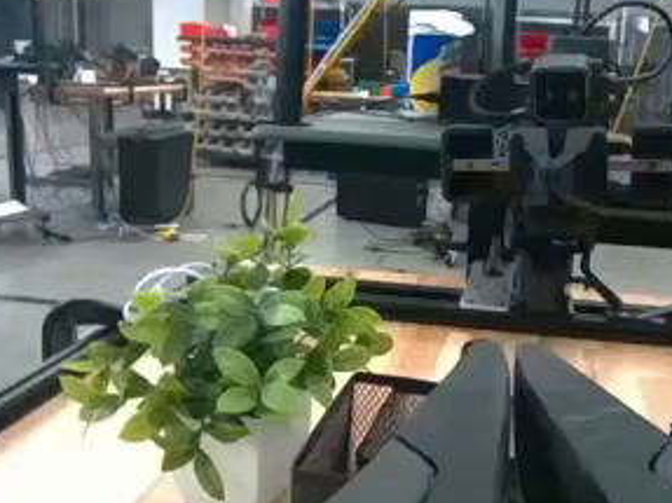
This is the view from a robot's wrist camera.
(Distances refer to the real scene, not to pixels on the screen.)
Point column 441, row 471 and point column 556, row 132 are 60.1 cm apart.
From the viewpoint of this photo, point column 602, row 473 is 6.5 cm away.
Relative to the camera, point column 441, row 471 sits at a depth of 6.7 cm.
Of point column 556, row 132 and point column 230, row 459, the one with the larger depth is point column 556, row 132.
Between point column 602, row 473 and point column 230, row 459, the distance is 46.7 cm.
